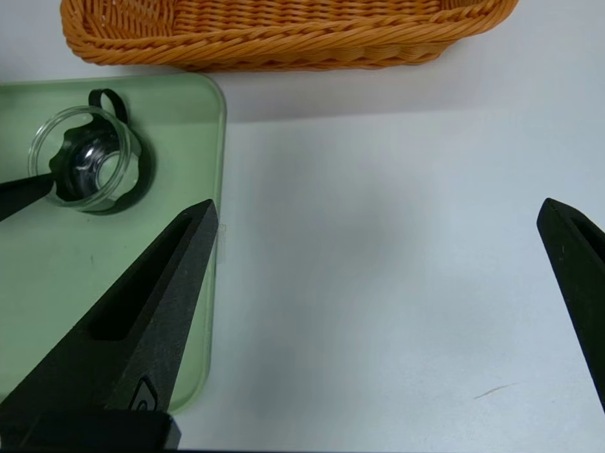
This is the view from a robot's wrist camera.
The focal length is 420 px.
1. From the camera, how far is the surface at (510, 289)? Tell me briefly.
I'd say 283 millimetres.
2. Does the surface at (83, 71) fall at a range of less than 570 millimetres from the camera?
Yep.
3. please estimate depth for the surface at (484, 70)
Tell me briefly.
The depth is 318 millimetres.
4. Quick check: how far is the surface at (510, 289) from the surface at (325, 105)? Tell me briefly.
About 199 millimetres.
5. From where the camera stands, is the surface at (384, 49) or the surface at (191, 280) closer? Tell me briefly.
The closer one is the surface at (191, 280).
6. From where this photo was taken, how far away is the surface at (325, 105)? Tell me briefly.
The surface at (325, 105) sits about 338 millimetres away.
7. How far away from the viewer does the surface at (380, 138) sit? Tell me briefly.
Looks like 324 millimetres.
